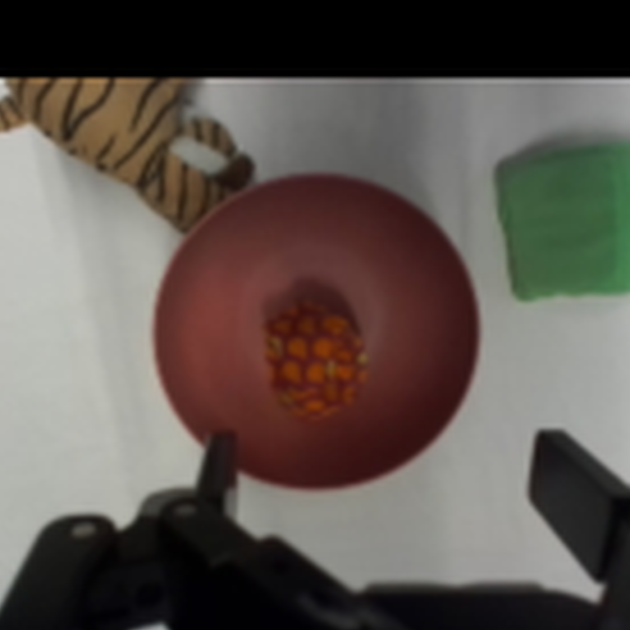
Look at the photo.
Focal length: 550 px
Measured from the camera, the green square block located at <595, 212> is 29.9 centimetres away.
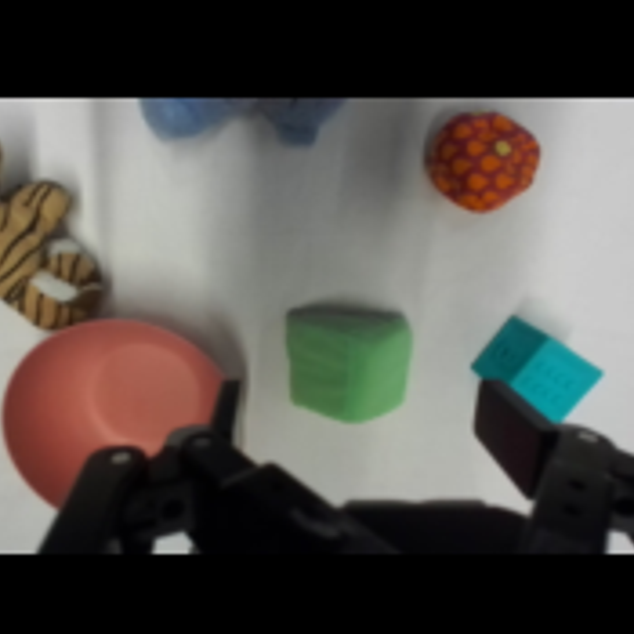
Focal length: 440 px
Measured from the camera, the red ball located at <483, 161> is 28.6 centimetres away.
